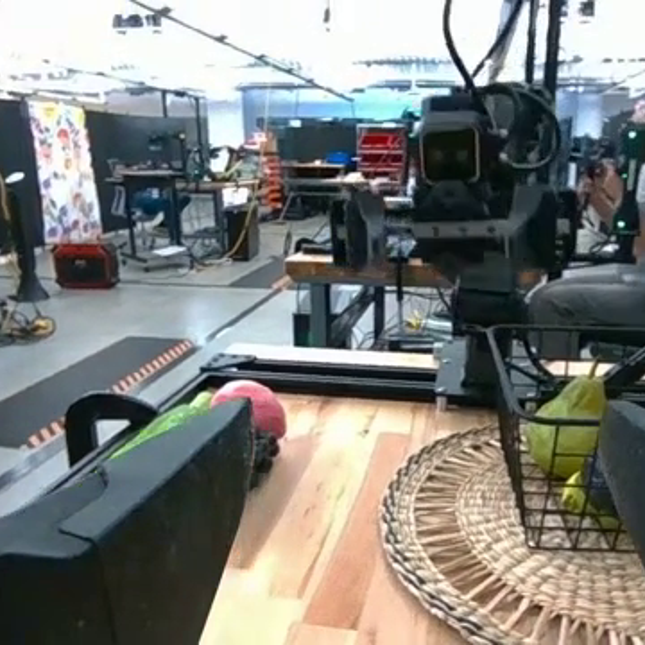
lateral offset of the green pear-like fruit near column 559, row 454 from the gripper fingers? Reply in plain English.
The off-center distance of the green pear-like fruit near column 559, row 454 from the gripper centerline is 5.2in to the right.
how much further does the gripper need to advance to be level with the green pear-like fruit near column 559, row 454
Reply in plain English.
In the gripper's forward direction, the gap from the tips to the green pear-like fruit near column 559, row 454 measures 12.7in.
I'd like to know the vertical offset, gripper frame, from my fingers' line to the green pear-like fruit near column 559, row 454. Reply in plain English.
To bring the jaws onto the green pear-like fruit near column 559, row 454 vertically in the wrist view, the gripper should travel 8.3in down.
